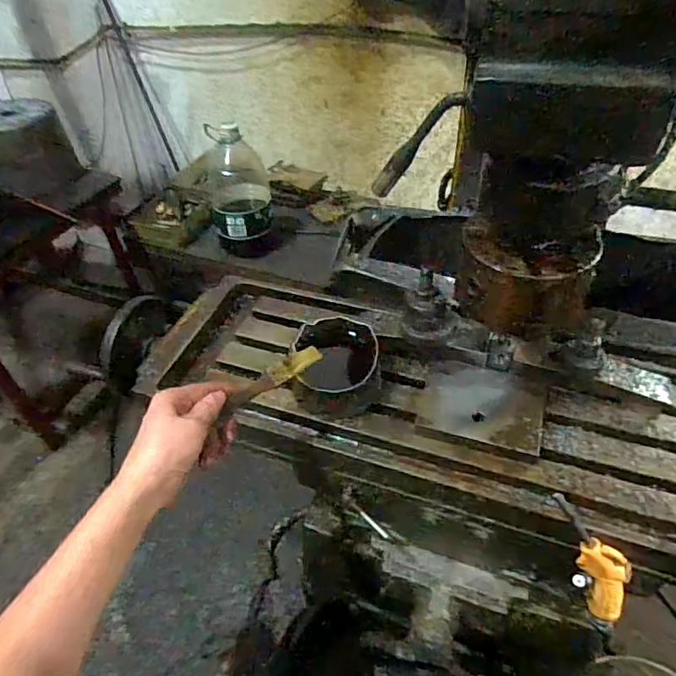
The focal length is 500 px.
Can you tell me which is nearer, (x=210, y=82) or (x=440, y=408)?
(x=440, y=408)

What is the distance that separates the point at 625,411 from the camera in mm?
571

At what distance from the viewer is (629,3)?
290 mm

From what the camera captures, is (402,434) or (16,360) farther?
(16,360)

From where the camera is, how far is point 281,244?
150.0cm

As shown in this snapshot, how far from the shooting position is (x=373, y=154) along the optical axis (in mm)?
1755

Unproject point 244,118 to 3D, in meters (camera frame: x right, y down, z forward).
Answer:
(-0.358, -0.841, 1.923)

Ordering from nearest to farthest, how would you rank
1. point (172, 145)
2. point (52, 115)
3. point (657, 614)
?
point (657, 614)
point (52, 115)
point (172, 145)

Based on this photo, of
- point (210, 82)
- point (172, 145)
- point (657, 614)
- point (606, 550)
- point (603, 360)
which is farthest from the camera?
point (172, 145)

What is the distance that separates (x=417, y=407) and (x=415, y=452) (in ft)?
0.161

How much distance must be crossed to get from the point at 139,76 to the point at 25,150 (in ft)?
2.520

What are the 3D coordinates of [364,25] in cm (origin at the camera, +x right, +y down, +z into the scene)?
(8.0, -94.6, 151.8)

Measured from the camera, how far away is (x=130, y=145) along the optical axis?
81.52 inches

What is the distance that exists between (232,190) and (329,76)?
1.780 ft

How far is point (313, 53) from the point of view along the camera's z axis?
5.391ft

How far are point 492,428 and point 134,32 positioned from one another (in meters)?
2.001

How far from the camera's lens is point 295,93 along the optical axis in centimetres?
177.3

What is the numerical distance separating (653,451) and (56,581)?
0.564 metres

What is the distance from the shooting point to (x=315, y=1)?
5.044ft

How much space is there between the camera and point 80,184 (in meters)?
1.549

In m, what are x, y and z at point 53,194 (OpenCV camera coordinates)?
(-0.844, -0.426, 1.490)

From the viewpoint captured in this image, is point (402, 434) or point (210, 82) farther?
point (210, 82)

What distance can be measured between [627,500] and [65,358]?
1.870 metres
